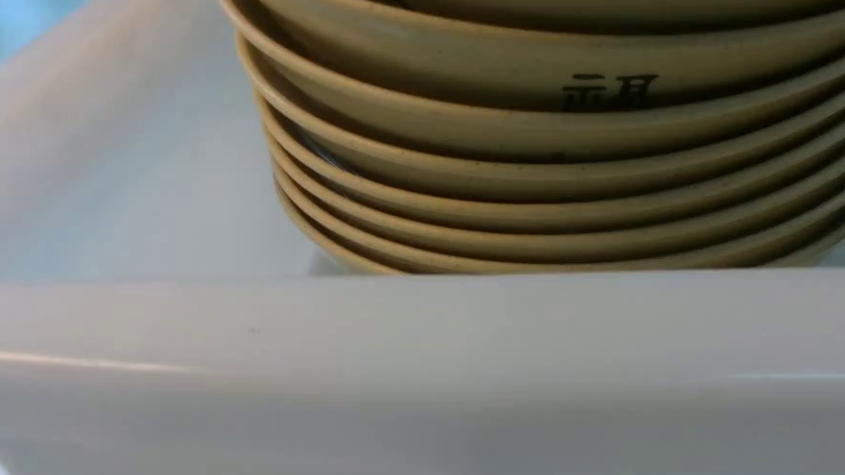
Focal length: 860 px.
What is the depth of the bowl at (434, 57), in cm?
20.4
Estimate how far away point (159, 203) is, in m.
0.288
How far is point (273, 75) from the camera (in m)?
0.222
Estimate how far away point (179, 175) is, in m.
0.297
